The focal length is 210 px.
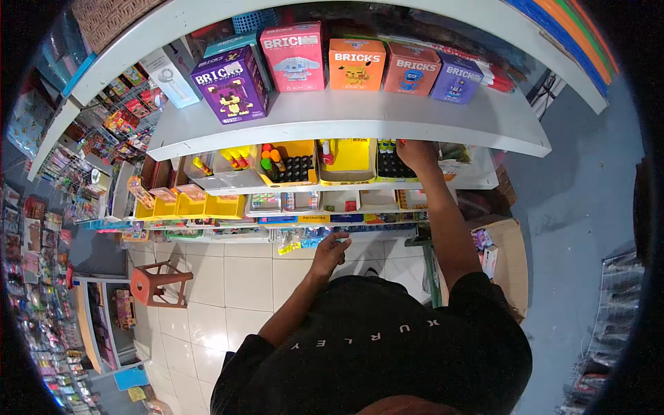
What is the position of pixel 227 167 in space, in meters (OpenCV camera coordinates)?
(-0.266, -0.119, 0.530)

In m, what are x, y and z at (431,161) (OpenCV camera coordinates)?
(0.213, -0.099, 0.381)

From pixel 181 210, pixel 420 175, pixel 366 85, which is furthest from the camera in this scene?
pixel 181 210

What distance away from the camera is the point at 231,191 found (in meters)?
0.558

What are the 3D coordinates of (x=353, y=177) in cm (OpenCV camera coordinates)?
(7.1, -8.4, 52.9)

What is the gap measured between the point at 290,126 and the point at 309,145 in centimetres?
20.7

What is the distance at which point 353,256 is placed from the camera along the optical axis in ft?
4.777

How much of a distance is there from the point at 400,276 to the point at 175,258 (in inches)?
72.68

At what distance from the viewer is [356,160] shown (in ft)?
1.773

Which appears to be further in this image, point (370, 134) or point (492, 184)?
point (492, 184)

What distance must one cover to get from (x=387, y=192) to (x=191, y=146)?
2.330 ft

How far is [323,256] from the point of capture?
0.505 meters

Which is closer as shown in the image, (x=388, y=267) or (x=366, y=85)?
(x=366, y=85)

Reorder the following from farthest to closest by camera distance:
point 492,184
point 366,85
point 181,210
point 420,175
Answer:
point 181,210, point 492,184, point 420,175, point 366,85

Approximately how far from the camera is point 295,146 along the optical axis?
51.6cm

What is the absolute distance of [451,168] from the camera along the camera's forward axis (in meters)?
0.444

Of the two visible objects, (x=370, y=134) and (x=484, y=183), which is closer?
(x=370, y=134)

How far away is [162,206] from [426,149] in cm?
111.8

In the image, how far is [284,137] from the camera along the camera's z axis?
0.315 metres

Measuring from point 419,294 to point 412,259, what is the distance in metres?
0.268

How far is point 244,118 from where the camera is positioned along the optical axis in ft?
0.940

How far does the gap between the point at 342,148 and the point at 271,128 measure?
0.916ft

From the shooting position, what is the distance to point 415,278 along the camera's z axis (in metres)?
1.395
